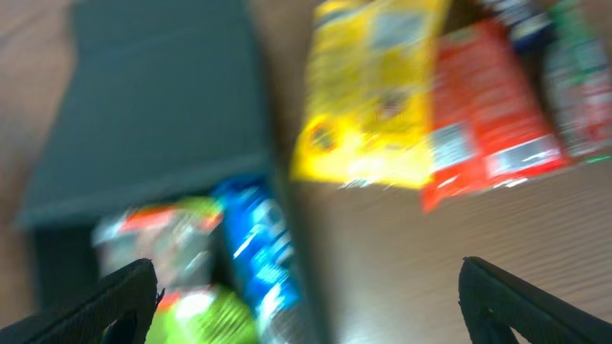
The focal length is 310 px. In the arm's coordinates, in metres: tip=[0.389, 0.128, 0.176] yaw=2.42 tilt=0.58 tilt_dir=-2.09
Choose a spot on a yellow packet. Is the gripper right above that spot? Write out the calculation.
Yellow packet: pixel (373, 96)
Where the gripper would land: (331, 237)
Gap right in the picture: about 0.037 m
Gap up in the picture: about 0.114 m
Picture right, in the arm's axes = (cos(yaw), sin(yaw)) = (cos(2.42), sin(2.42)) = (-0.751, 0.661)
Picture up, in the arm's axes = (-sin(yaw), cos(yaw)) = (-0.661, -0.751)
Move = gap right * picture right + gap up * picture up = 0.037 * (-0.751, 0.661) + 0.114 * (-0.661, -0.751) = (-0.103, -0.061) m
Goal = tip + move = (0.389, 0.128) + (-0.103, -0.061) = (0.286, 0.067) m
Length of the move = sqrt((-0.103)^2 + (-0.061)^2) = 0.120 m
Lined up (within 0.02 m)? 0.120 >= 0.02, so no
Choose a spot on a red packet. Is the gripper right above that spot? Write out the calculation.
Red packet: pixel (483, 115)
Where the gripper would land: (331, 237)
Gap right in the picture: about 0.121 m
Gap up in the picture: about 0.097 m
Picture right, in the arm's axes = (cos(yaw), sin(yaw)) = (cos(2.42), sin(2.42)) = (-0.751, 0.661)
Picture up, in the arm's axes = (-sin(yaw), cos(yaw)) = (-0.661, -0.751)
Move = gap right * picture right + gap up * picture up = 0.121 * (-0.751, 0.661) + 0.097 * (-0.661, -0.751) = (-0.155, 0.007) m
Goal = tip + move = (0.389, 0.128) + (-0.155, 0.007) = (0.234, 0.135) m
Length of the move = sqrt((-0.155)^2 + 0.007^2) = 0.155 m
Lined up (within 0.02 m)? 0.155 >= 0.02, so no
